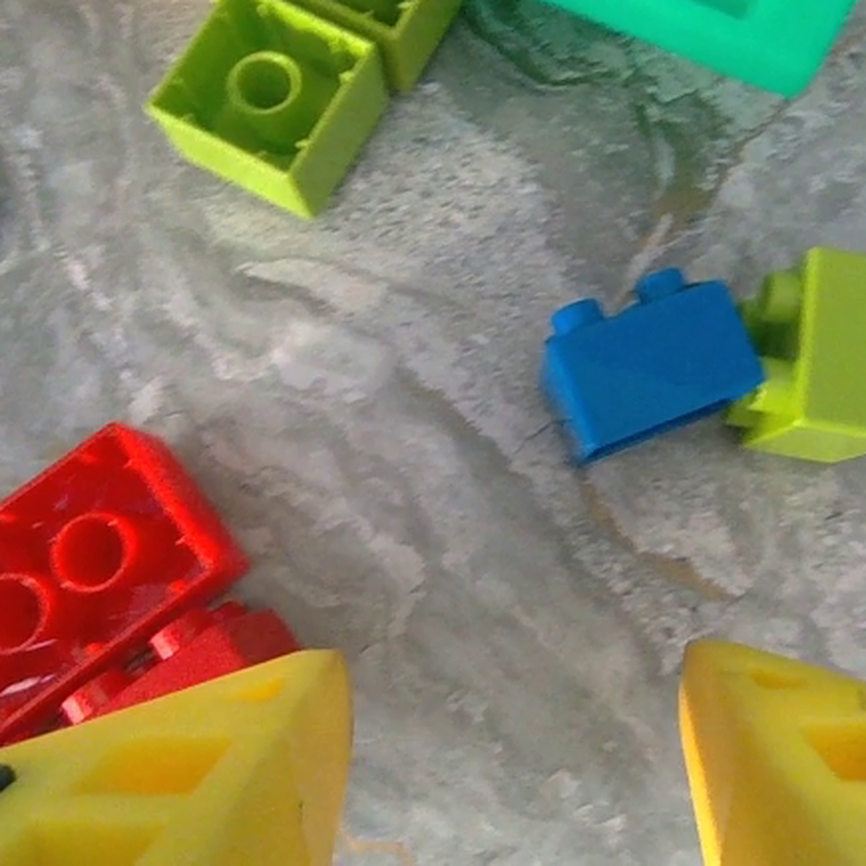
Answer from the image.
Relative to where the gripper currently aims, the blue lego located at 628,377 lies 1.9 cm right and 2.0 cm up.
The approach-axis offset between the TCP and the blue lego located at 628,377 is 4.6 cm.
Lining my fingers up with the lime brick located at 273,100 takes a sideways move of 4.8 cm left.
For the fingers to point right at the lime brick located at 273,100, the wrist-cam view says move up.
